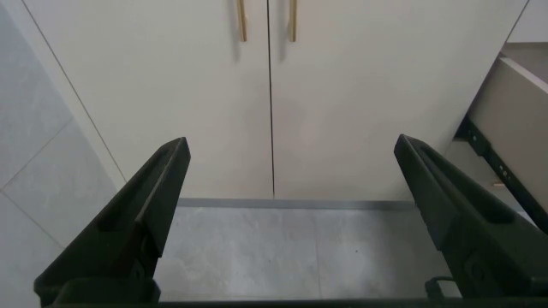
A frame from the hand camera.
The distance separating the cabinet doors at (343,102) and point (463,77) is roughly 0.22 meters.
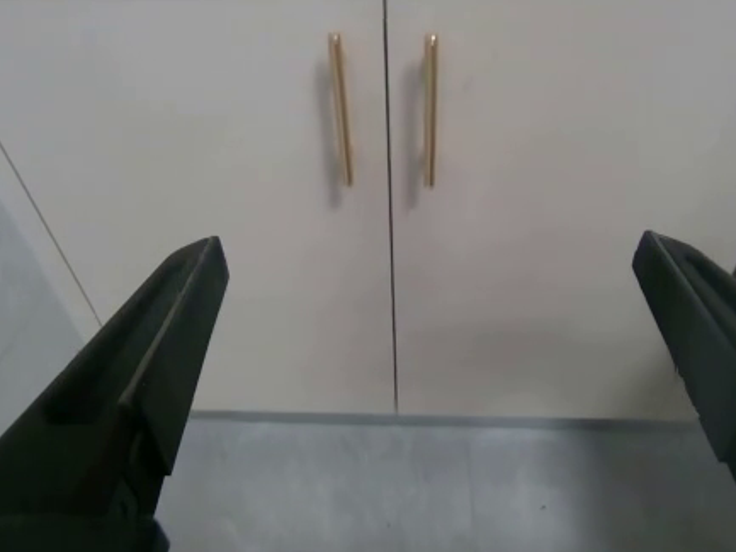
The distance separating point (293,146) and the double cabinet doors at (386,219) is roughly 0.13 meters.
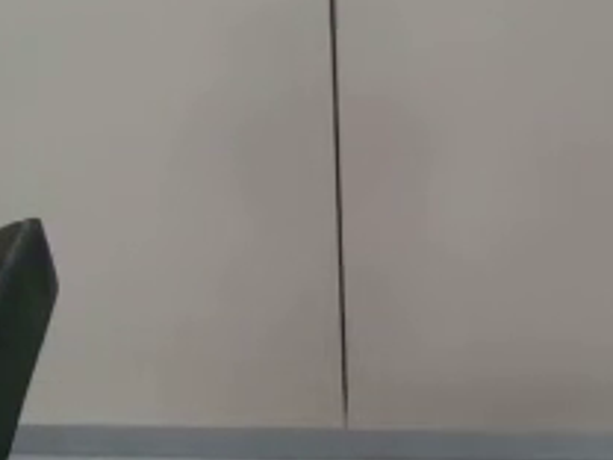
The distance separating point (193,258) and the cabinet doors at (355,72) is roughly 0.18 meters.
